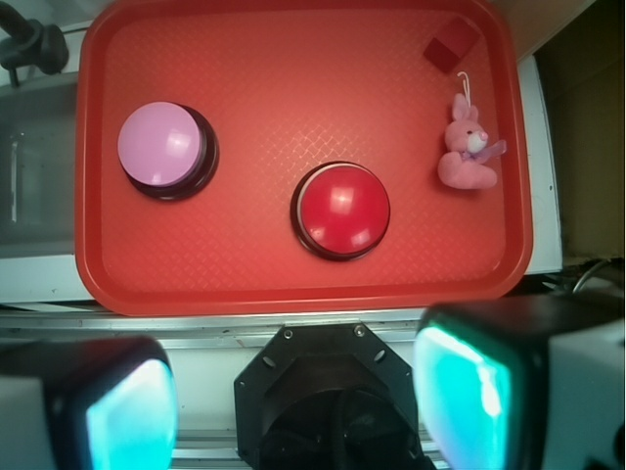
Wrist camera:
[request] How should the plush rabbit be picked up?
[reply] Grip its soft body gently and avoid snagging the hanging loop on its head.
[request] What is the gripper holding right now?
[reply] The gripper isn't holding anything.
[request] Distance of the spot at pixel 436,217 from the lens? Roughly is fine.
[reply] about 30 centimeters
[request] I'd like the distance from the camera to the orange-red tray located at 293,59. Roughly is fine.
[reply] about 30 centimeters
[request] need distance the pink-topped button located at 160,147 to the small red block located at 450,44
Roughly is fine.
[reply] about 27 centimeters
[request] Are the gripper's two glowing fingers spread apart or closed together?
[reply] Spread apart
[request] Quick check: how far is the small pink plush rabbit located at 468,147 from the red button located at 342,209? Roughly is fine.
[reply] about 12 centimeters
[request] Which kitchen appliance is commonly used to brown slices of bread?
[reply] A toaster
